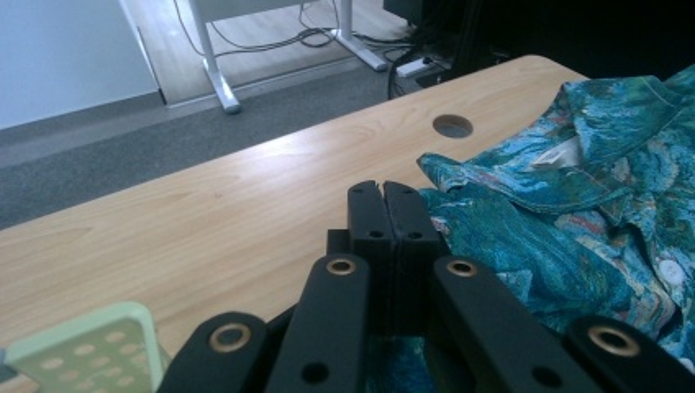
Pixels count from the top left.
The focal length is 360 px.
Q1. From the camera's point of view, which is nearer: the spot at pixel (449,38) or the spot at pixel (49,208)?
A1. It's the spot at pixel (49,208).

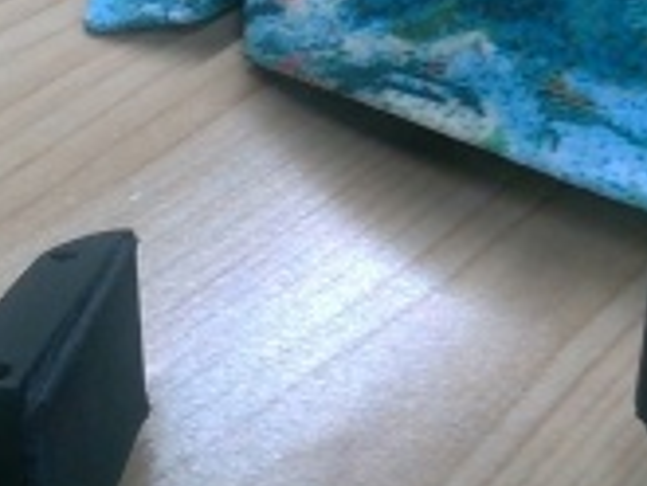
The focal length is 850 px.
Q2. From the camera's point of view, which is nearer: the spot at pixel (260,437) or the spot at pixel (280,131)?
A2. It's the spot at pixel (260,437).

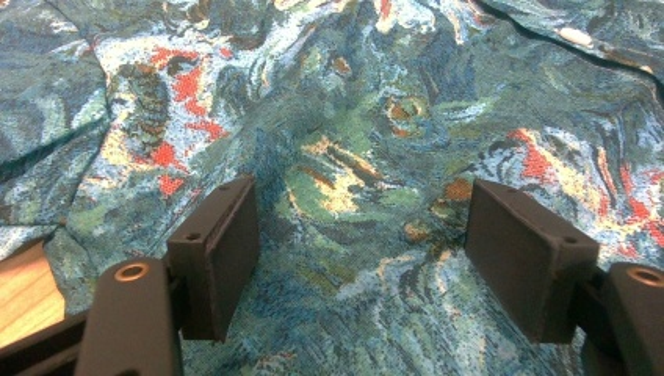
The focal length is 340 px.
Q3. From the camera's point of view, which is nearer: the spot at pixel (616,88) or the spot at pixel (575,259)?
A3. It's the spot at pixel (575,259).

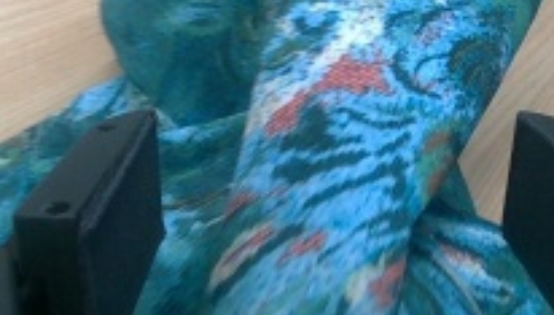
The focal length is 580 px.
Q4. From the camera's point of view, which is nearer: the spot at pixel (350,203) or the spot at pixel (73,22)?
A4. It's the spot at pixel (350,203).

